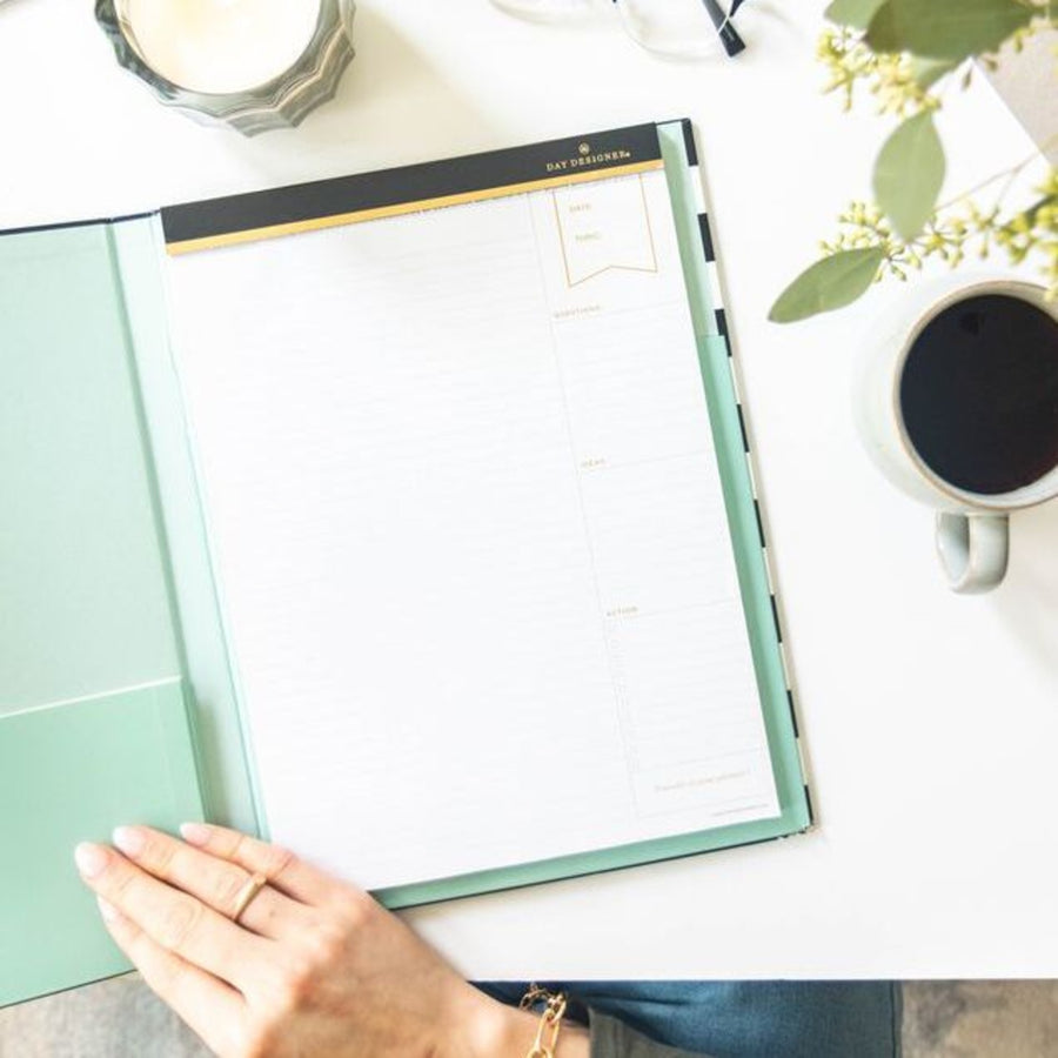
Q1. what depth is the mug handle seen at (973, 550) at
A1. 66.8 cm

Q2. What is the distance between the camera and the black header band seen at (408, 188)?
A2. 72.0 cm

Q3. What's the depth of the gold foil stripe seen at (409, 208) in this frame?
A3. 72.0 cm

